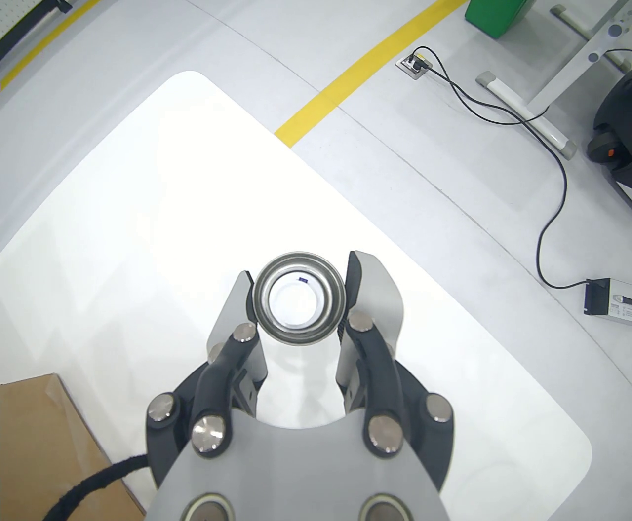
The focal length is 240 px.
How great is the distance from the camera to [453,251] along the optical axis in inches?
32.63

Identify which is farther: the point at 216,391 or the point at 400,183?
the point at 400,183

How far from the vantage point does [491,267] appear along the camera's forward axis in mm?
810

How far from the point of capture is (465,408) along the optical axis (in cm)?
19.4

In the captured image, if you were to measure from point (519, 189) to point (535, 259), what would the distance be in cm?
27.2

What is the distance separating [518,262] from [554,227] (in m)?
0.212

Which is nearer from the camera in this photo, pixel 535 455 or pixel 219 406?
pixel 219 406

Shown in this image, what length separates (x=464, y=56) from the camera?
95.6 cm

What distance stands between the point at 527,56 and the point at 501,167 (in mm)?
648

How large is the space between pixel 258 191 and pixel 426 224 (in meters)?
0.789

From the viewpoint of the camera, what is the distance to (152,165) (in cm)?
23.6

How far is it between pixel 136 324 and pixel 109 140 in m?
0.198

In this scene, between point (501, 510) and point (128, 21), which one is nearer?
point (501, 510)

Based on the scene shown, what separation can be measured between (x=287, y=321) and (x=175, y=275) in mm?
173

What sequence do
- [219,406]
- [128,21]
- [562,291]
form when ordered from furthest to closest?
[128,21] > [562,291] > [219,406]

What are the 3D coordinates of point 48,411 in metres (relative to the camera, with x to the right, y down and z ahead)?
(-0.238, 0.135, 0.202)

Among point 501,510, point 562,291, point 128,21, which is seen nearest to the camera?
point 501,510

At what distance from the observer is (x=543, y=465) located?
0.177m

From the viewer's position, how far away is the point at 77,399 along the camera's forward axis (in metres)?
0.217

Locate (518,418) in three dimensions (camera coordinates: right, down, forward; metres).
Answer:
(0.180, 0.131, 0.189)

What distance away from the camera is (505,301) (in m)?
0.789

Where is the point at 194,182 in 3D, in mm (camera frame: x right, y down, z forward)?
(-112, -79, 232)

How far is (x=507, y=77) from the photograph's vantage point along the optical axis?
0.929 metres
